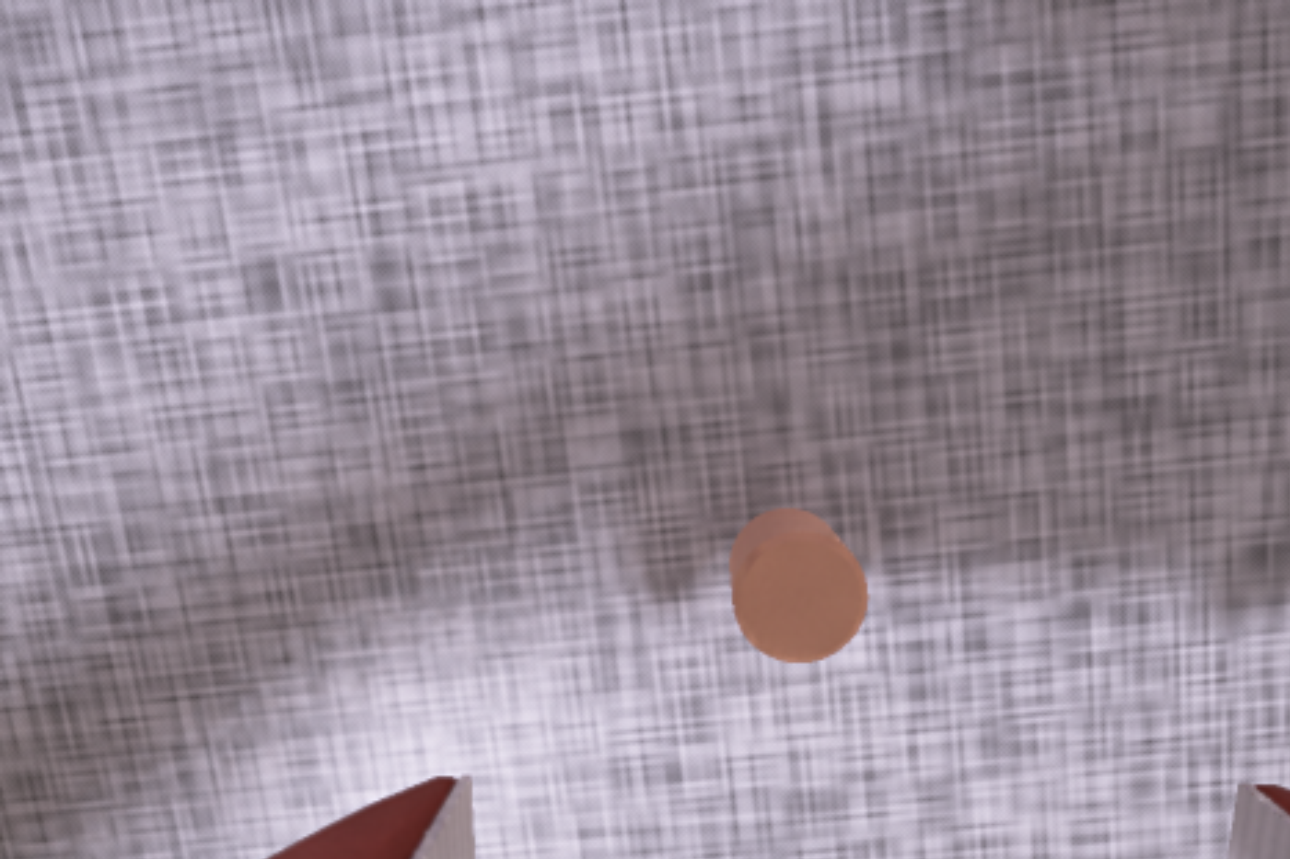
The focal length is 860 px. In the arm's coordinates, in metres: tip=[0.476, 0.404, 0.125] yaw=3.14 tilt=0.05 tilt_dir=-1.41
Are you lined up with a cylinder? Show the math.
Cylinder: at (796, 586)
Going straight down, the gripper lands at: (805, 686)
Offset right in the image ~ -0.005 m
Offset up in the image ~ 0.029 m
Image right, in the arm's axes = (cos(yaw), sin(yaw)) = (cos(3.14), sin(3.14)) = (-1.000, 0.002)
Image up, in the arm's axes = (-sin(yaw), cos(yaw)) = (-0.002, -1.000)
Move = offset right * image right + offset up * image up = -0.005 * (-1.000, 0.002) + 0.029 * (-0.002, -1.000) = (0.005, -0.029) m
Target = tip + move = (0.476, 0.404) + (0.005, -0.029) = (0.481, 0.375) m
Length of the move = sqrt(0.005**2 + (-0.029)**2) = 0.029 m
Lined up (within 0.02 m)? 0.029 >= 0.02, so no
